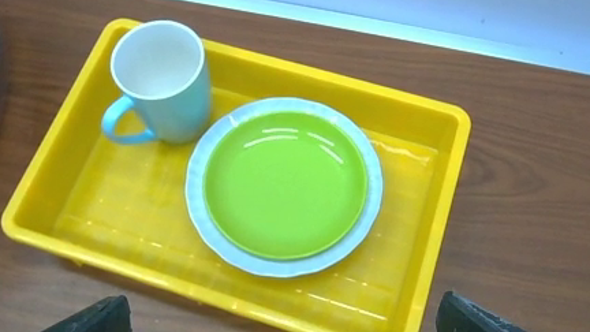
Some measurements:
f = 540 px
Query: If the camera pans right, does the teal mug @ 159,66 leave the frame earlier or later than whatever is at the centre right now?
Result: Earlier.
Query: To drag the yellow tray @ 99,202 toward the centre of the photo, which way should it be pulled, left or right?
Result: Right.
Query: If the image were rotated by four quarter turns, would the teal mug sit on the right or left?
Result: Left.
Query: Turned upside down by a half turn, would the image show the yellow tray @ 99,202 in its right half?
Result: Yes.
